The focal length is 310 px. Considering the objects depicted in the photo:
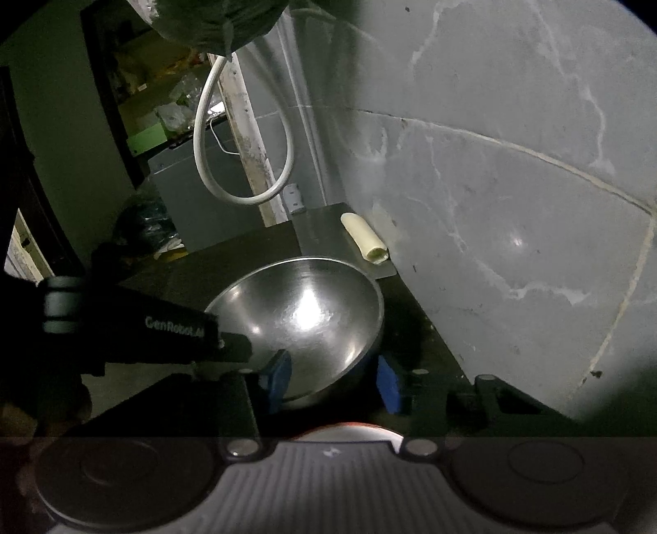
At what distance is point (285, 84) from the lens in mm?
472

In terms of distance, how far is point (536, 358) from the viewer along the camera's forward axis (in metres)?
0.103

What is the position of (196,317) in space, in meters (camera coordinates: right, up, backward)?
(-0.056, -0.013, -0.115)

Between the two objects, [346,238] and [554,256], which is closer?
[554,256]

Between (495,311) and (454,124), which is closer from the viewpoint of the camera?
(454,124)

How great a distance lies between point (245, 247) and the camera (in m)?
0.385

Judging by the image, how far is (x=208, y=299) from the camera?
0.311m

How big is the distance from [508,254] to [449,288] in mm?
70

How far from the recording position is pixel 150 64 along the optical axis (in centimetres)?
120.1

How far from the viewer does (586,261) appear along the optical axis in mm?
67

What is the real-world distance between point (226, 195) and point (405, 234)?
38.9 cm

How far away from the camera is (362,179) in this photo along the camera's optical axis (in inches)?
11.43

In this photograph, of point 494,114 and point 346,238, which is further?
point 346,238

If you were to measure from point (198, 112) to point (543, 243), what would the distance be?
50.5 cm

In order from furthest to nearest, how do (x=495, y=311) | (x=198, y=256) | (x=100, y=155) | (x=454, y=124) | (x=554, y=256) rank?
(x=100, y=155) > (x=198, y=256) > (x=495, y=311) > (x=454, y=124) > (x=554, y=256)

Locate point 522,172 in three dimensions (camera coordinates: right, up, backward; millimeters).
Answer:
(63, 38, -83)

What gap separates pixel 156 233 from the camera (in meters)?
1.410

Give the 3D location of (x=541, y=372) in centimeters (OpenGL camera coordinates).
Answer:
(8.6, -3.6, -10.2)

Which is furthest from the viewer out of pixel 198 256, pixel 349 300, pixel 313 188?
pixel 313 188

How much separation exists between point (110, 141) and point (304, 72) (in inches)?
68.46

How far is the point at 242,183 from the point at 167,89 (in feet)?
3.768

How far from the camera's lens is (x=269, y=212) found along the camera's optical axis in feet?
2.260

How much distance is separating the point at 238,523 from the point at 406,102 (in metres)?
0.182
